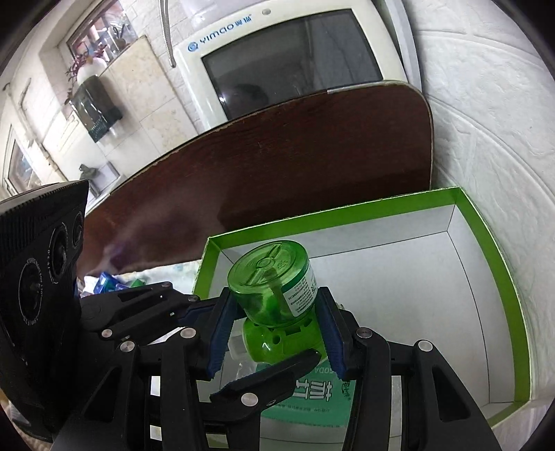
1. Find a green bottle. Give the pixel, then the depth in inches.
[274, 278], 3.9in
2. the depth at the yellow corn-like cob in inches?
can't see any yellow corn-like cob
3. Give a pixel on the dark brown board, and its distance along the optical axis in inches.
[278, 167], 7.0in
